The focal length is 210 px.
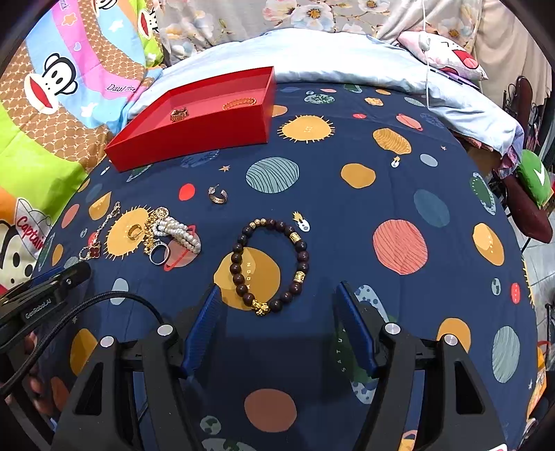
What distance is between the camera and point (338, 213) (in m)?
0.167

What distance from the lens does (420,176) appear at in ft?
0.606

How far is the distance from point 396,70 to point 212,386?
661mm

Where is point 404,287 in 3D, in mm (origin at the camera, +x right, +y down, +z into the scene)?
(86, 37, 126)

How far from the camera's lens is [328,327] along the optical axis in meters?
0.119

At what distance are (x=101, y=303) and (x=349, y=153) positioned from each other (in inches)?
11.47

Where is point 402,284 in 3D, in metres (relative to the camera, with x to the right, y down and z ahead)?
(0.085, 0.035, 0.127)

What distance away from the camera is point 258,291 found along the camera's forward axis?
138 mm

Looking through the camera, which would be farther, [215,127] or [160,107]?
[160,107]

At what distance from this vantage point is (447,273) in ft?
0.410

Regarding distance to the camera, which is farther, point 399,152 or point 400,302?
point 399,152

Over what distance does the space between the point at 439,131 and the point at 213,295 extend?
1.233ft

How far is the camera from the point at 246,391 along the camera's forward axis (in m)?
0.101

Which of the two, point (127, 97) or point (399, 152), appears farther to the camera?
point (127, 97)

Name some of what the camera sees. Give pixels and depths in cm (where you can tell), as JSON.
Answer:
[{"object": "silver ring", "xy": [159, 254]}, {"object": "pale blue pillow", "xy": [347, 58], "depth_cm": 43.6}, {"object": "red tray", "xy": [194, 138], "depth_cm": 22.3}, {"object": "dark bead bracelet", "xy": [271, 263]}, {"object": "pearl bracelet", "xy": [180, 234]}, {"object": "small hoop earring", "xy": [218, 196]}]

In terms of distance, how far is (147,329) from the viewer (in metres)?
0.127

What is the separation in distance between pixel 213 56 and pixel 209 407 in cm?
106.5

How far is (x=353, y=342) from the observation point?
83mm
